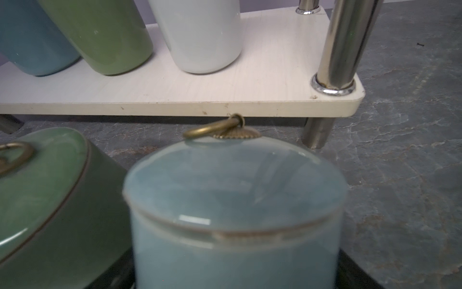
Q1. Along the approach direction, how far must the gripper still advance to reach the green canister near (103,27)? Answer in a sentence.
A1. Ignoring sideways offset, the green canister near (103,27) is ahead of the fingertips along the gripper's axis by 117 millimetres.

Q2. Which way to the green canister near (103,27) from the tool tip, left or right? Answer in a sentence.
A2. From the hand's current position, the green canister near (103,27) is to the left.

